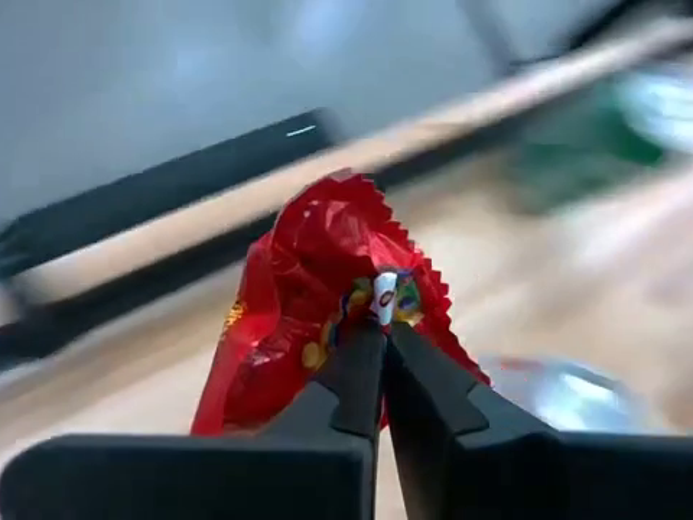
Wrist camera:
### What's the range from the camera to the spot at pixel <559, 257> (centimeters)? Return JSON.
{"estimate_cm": 34.2}

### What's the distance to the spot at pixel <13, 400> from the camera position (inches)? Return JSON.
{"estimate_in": 9.2}

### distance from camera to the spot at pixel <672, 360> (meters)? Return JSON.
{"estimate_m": 0.360}

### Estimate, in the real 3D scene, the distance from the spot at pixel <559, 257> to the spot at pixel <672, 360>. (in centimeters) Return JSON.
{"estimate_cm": 12.6}

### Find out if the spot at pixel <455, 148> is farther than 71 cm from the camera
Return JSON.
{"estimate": false}

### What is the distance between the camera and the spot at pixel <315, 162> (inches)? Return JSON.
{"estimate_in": 11.4}

